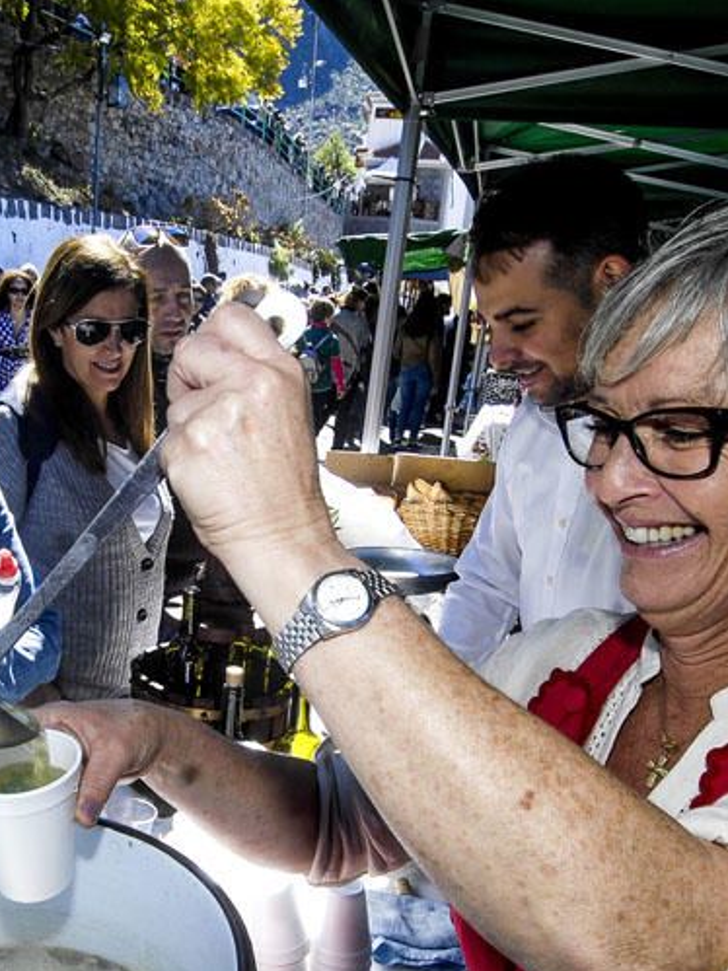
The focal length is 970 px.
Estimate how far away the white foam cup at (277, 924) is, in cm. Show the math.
Edge pixels: (280, 883), (280, 960)
Actual size ≈ 12.2 cm
Apparent size = 960 - 883 = 77 px
Depth = focal length × actual size / apparent size = 970 × 12.2 / 77 = 153.7 cm
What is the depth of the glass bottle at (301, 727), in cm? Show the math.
Edge pixels: (296, 686), (280, 751)
Actual size ≈ 20.2 cm
Apparent size = √((296 - 280)² + (751 - 686)²) = 67 px
Depth = focal length × actual size / apparent size = 970 × 20.2 / 67 = 292.4 cm
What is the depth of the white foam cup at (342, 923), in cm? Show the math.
Edge pixels: (343, 885), (343, 960)
Actual size ≈ 12.0 cm
Apparent size = 960 - 885 = 75 px
Depth = focal length × actual size / apparent size = 970 × 12.0 / 75 = 155.2 cm
